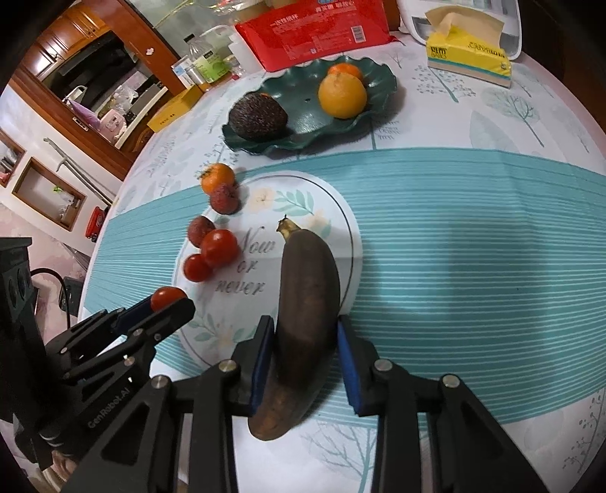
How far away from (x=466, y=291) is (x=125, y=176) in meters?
1.558

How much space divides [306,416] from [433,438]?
0.336 ft

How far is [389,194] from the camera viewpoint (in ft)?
0.568

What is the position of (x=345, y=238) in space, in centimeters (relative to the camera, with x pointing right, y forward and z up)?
(3.2, 17.4, 1.7)

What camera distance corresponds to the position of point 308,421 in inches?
5.22

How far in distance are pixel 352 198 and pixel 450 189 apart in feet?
0.279

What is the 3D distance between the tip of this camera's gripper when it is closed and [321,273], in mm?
34

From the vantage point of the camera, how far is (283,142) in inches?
9.01

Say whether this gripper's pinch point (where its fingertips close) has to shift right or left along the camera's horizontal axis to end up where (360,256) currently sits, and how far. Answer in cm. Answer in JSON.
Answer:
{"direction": "right", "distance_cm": 3.9}

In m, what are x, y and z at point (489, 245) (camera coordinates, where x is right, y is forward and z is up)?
(0.135, 0.128, 0.011)

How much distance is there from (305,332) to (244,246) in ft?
0.413

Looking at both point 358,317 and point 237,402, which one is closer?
point 237,402

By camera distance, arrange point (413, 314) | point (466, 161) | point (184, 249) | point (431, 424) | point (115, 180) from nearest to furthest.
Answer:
point (431, 424) < point (413, 314) < point (466, 161) < point (184, 249) < point (115, 180)

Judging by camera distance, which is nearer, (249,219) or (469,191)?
(469,191)

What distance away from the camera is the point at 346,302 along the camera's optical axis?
156 mm

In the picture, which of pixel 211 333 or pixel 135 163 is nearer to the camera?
pixel 211 333

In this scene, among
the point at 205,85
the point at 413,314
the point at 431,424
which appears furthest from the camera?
the point at 205,85

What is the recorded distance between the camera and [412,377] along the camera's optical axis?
0.231ft

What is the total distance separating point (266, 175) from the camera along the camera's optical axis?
235mm

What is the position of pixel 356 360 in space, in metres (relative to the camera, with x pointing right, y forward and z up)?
(0.020, 0.082, -0.038)

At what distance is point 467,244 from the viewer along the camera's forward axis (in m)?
0.136

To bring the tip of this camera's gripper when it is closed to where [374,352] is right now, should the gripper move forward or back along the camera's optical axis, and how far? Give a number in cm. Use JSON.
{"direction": "back", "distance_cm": 4.1}

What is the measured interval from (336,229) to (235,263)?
0.314 ft

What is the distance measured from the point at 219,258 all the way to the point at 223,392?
5.61 inches

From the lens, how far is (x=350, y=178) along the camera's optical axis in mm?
193

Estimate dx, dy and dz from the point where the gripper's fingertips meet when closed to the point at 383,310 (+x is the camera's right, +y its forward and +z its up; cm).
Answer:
(5.1, 1.5, 0.4)

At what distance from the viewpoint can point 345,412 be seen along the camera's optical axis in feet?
0.416
